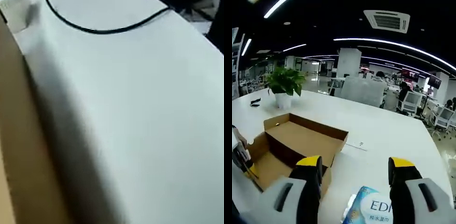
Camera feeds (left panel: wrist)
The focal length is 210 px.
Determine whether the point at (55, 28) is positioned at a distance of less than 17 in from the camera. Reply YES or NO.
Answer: YES
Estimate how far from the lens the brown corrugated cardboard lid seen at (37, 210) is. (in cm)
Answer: The brown corrugated cardboard lid seen at (37, 210) sits about 7.7 cm away.
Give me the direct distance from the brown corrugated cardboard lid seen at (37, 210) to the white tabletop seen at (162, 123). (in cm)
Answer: Somewhere around 11.7 cm.
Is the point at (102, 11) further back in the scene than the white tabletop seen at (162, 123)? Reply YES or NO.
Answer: YES
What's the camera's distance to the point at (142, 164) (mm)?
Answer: 142 mm or so.
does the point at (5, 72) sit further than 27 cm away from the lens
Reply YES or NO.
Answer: NO
